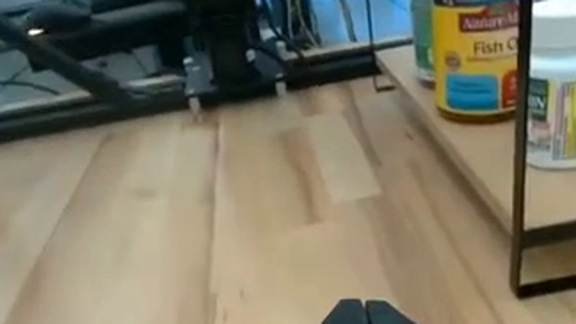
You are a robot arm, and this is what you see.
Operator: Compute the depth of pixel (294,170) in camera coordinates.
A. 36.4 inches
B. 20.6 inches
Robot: B
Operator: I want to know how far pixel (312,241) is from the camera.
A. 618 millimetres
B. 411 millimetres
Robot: B
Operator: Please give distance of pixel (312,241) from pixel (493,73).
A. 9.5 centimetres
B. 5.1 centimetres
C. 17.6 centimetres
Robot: C
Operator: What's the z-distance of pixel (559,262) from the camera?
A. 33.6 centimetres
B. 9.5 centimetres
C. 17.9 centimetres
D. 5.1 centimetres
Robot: A
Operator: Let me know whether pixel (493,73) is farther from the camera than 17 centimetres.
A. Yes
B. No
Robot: A
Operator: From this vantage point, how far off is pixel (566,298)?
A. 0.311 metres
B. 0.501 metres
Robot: A
